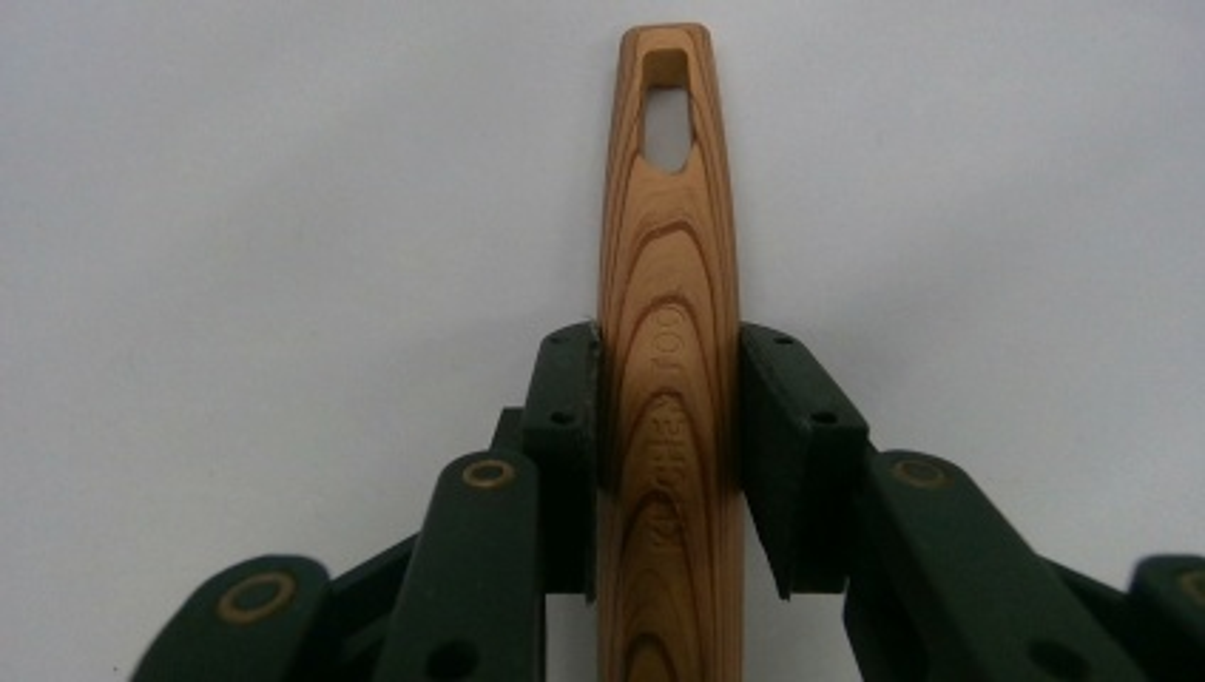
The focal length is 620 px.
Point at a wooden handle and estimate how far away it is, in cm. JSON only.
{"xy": [672, 547], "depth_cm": 8.4}
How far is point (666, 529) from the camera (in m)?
0.084
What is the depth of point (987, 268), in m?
0.109
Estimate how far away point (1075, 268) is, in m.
0.109
